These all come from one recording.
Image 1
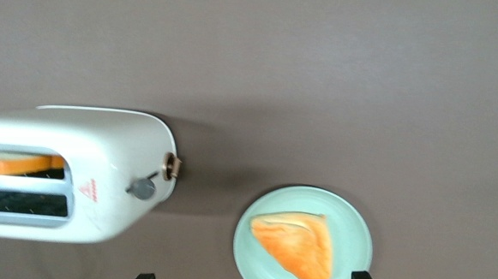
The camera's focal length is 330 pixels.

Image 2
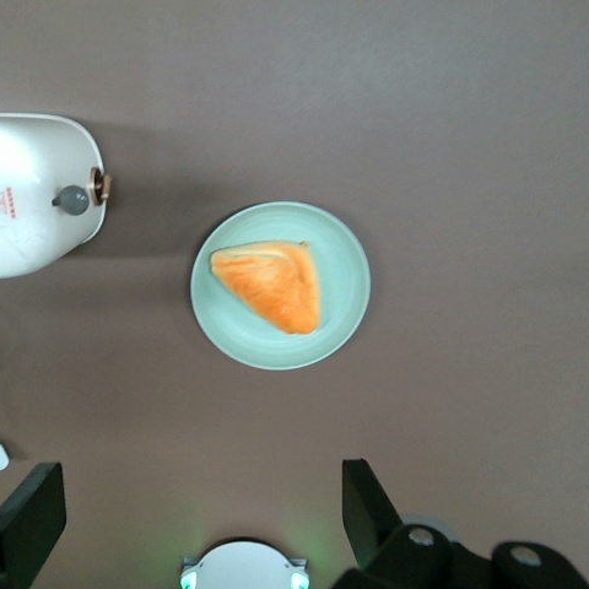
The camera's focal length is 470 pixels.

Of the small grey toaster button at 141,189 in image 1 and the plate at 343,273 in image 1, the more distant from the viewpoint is the plate.
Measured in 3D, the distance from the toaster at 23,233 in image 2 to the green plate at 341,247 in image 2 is 32.4 cm.
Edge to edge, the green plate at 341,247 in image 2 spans 20.3 cm.
